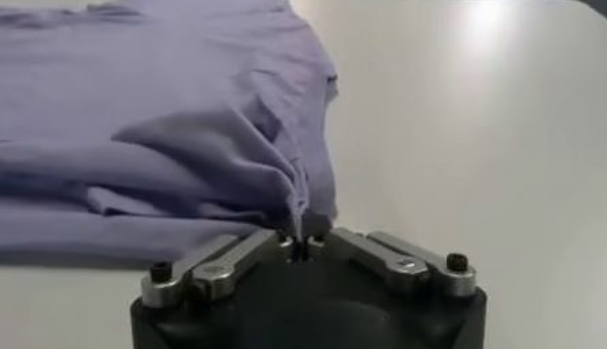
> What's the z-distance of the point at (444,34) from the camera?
The point at (444,34) sits about 0.425 metres away.
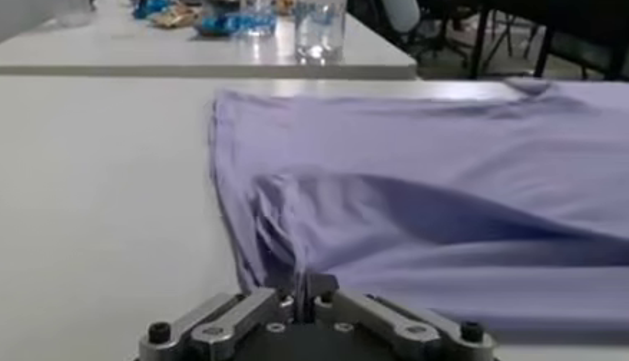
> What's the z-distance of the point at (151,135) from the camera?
The point at (151,135) sits about 0.383 metres away.
